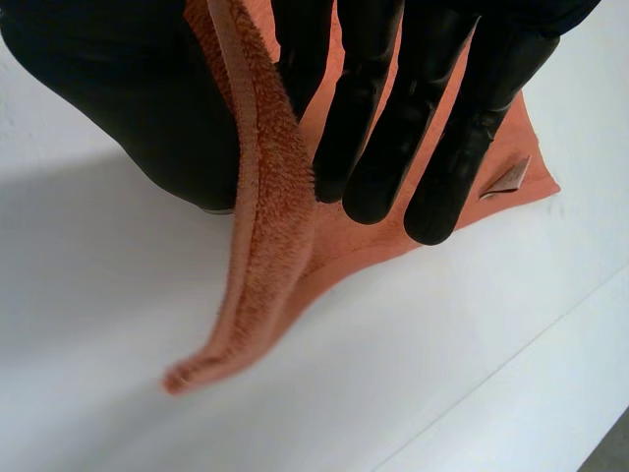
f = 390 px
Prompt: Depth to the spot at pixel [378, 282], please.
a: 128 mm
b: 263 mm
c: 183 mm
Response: b

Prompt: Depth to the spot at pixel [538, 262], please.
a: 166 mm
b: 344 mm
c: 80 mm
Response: b

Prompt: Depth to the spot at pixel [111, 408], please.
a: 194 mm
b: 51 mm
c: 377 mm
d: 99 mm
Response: a

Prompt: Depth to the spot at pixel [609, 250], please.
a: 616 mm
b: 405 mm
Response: b

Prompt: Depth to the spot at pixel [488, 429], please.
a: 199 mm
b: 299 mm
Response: b

